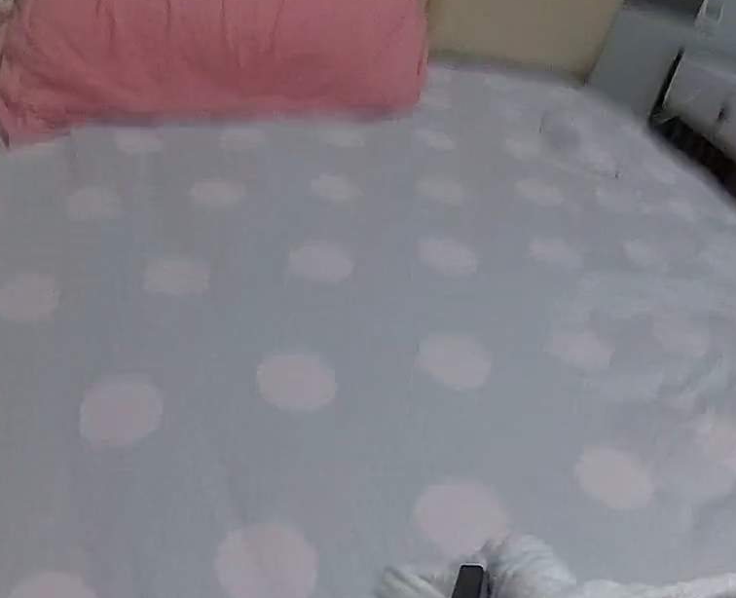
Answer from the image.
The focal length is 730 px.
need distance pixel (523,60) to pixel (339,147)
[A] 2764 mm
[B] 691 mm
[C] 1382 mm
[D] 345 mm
[B] 691 mm
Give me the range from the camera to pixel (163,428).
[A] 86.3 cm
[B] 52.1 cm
[B] 52.1 cm
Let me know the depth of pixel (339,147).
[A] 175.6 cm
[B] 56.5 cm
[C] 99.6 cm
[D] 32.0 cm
[C] 99.6 cm
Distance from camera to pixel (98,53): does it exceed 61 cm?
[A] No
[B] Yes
[B] Yes
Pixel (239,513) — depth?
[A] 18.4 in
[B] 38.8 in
[A] 18.4 in
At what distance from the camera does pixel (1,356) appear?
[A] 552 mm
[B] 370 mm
[A] 552 mm
